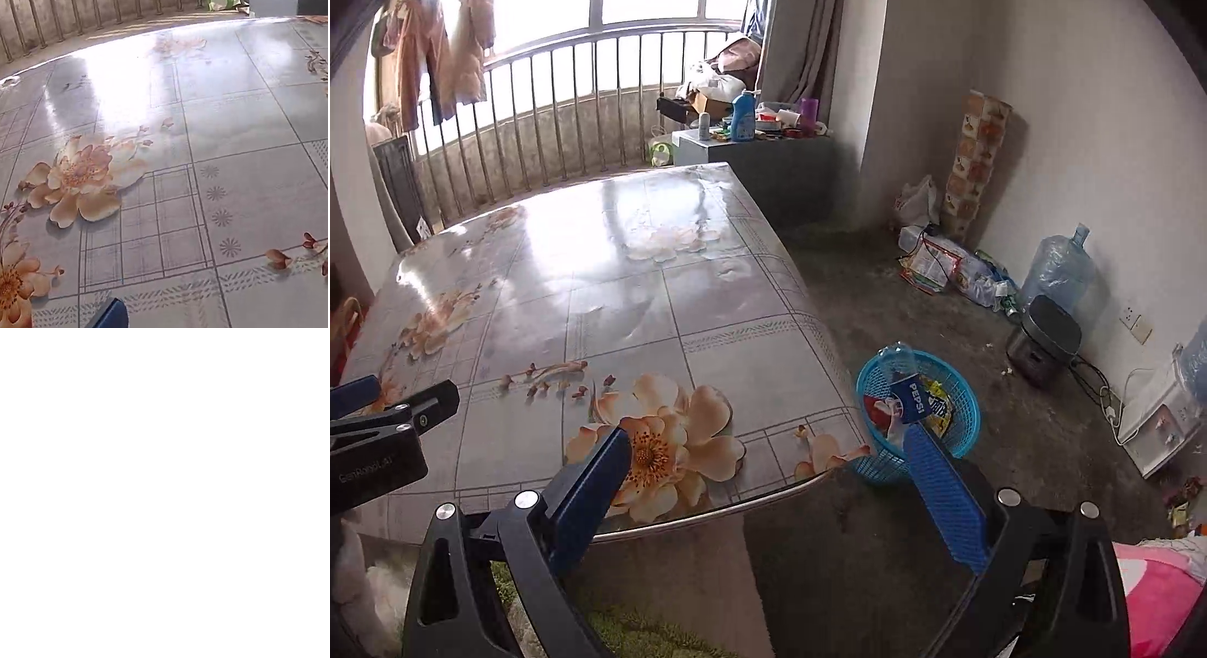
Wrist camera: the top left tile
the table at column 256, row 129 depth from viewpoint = 29 centimetres
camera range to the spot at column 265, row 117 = 31 centimetres
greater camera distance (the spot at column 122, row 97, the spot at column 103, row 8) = The spot at column 103, row 8
